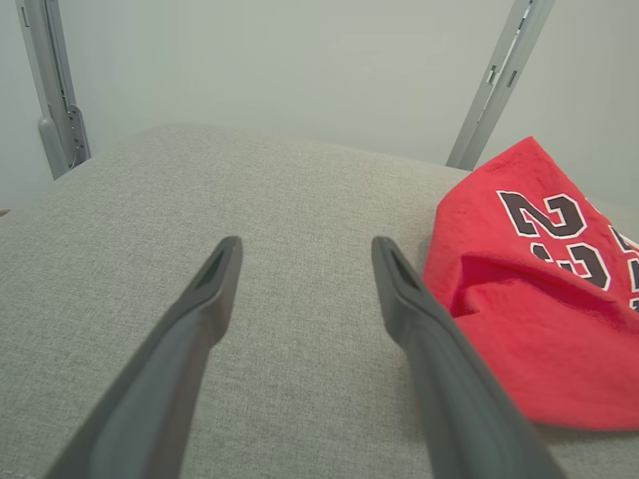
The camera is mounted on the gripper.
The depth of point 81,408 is 16.6cm.
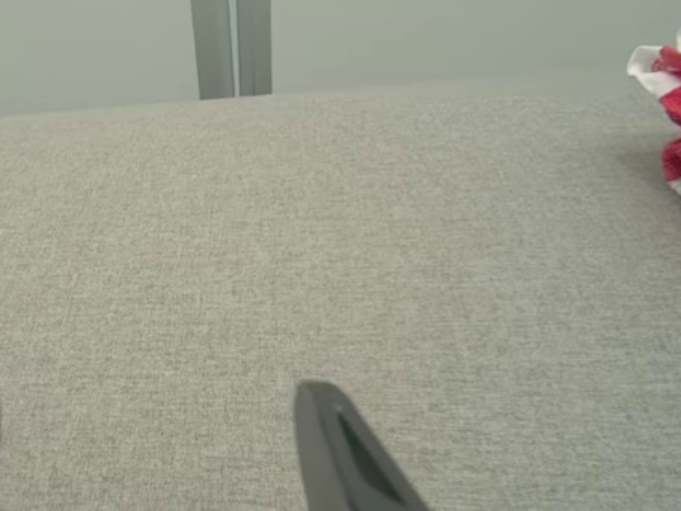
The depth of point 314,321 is 27.3cm.
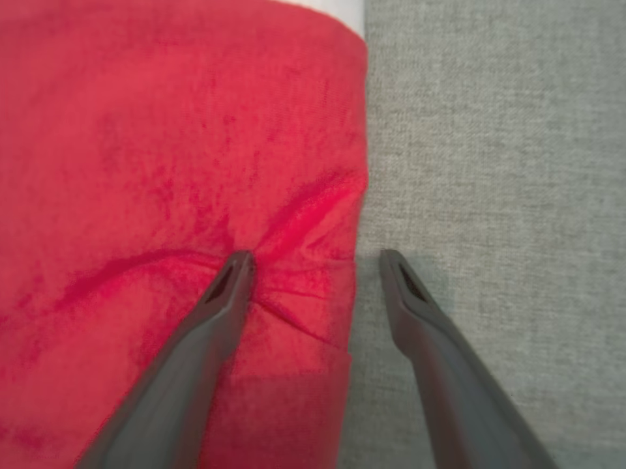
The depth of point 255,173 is 10.4cm.
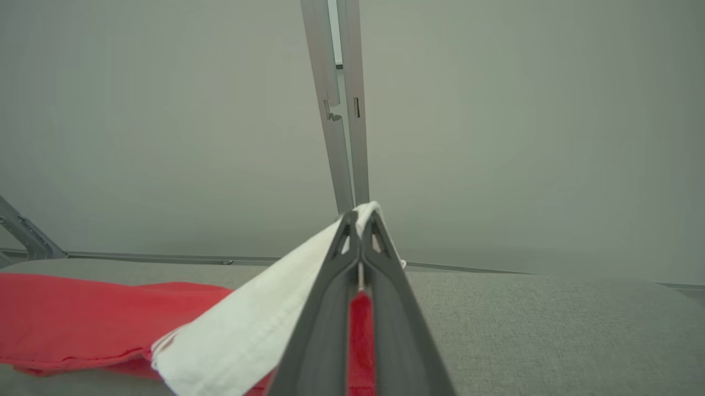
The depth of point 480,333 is 29.4cm.
